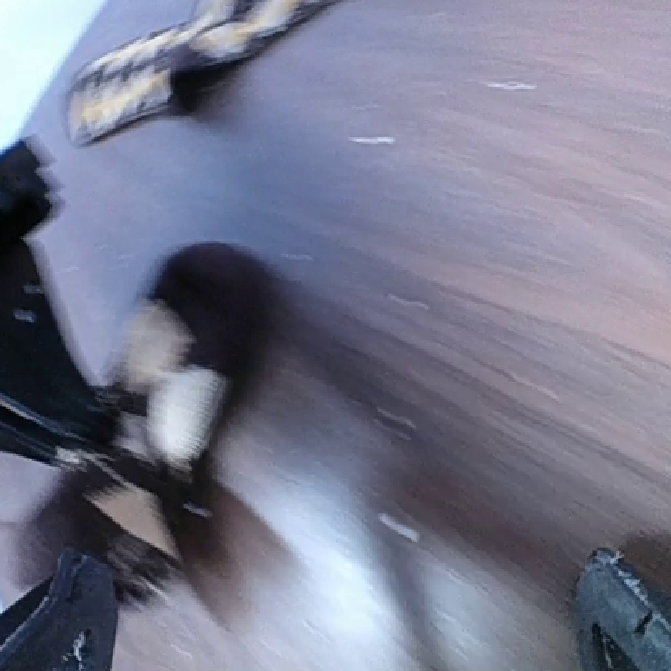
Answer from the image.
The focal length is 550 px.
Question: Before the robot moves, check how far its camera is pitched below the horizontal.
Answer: 50 deg.

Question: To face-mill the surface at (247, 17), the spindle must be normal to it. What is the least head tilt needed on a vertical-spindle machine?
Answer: 4 deg.

